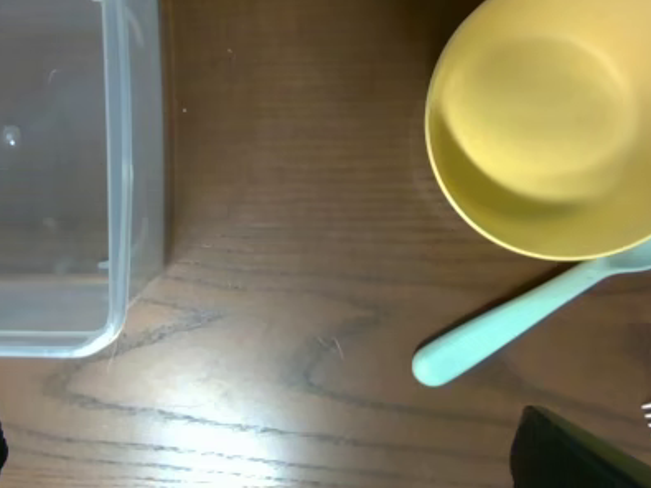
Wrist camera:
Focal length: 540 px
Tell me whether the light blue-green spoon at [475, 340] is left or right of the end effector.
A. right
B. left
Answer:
A. right
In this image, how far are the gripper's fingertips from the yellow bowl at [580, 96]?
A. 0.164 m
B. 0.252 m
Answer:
B. 0.252 m
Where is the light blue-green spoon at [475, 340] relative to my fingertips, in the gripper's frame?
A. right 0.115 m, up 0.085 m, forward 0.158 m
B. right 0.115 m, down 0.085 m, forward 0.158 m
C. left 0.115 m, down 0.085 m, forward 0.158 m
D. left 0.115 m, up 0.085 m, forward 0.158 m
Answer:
B. right 0.115 m, down 0.085 m, forward 0.158 m
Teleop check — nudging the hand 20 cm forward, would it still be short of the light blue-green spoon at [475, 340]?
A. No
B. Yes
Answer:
A. No
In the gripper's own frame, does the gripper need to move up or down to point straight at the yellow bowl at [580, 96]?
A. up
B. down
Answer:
A. up
